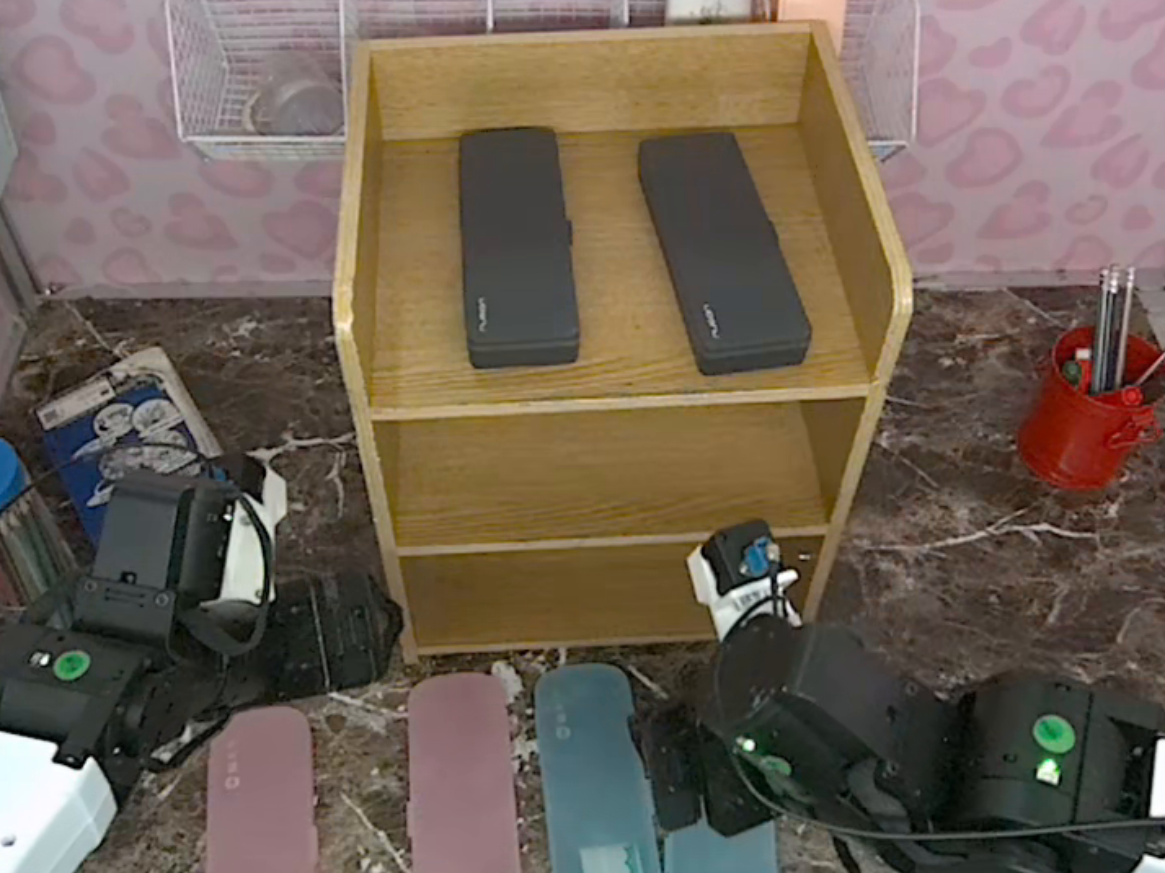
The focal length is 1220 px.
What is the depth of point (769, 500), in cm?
86.5
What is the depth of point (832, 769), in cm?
50.8
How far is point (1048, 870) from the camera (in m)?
0.457
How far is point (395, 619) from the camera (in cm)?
76.5
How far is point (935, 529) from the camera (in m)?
1.053
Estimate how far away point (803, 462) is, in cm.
88.5
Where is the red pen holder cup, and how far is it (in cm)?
(1089, 412), 102.7 cm
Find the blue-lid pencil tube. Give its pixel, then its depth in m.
(10, 549), 0.875 m
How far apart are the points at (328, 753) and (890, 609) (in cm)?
46.2
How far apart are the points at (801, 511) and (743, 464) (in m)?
0.057
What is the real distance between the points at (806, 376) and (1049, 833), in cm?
33.4
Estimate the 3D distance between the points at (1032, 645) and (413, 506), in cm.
51.3
